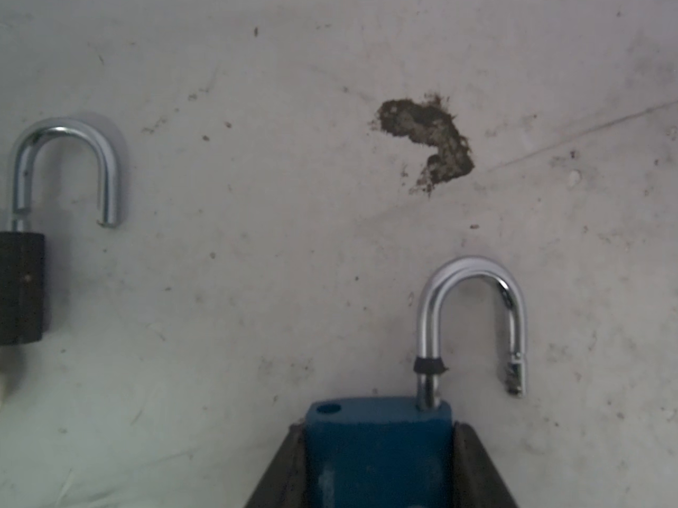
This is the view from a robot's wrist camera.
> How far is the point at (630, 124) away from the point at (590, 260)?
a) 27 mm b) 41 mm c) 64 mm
b) 41 mm
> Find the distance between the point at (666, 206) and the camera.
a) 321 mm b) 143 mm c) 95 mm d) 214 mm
c) 95 mm
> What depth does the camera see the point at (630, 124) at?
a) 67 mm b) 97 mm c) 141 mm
b) 97 mm
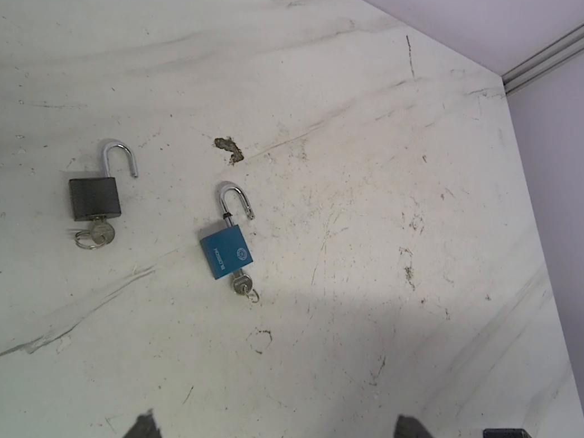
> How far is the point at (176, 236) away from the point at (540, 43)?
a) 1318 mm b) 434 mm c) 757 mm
c) 757 mm
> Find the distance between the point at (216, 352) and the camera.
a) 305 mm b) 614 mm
a) 305 mm
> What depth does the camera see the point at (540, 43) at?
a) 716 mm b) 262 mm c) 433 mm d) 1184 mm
a) 716 mm
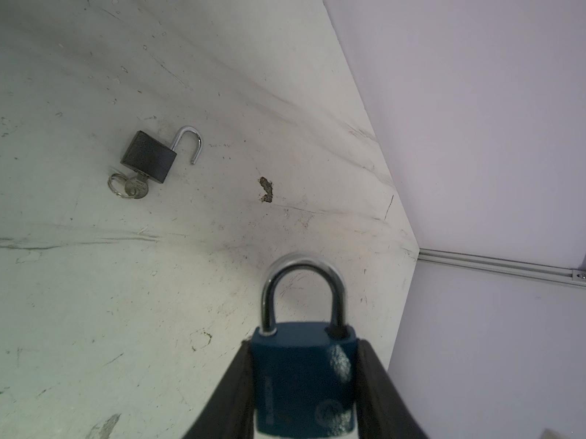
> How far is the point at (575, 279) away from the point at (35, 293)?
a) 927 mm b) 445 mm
a) 927 mm
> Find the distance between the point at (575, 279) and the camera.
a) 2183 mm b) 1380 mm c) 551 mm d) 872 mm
c) 551 mm
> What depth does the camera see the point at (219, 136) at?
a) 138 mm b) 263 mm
b) 263 mm
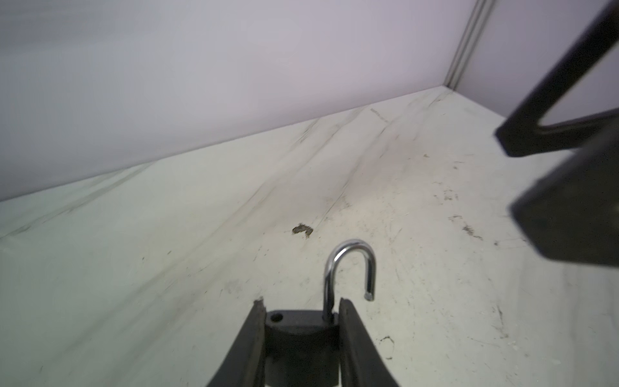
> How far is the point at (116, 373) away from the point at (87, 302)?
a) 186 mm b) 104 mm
b) 104 mm
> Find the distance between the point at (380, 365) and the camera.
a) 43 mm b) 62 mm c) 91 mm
b) 62 mm
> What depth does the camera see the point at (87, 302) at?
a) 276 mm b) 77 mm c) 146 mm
a) 276 mm
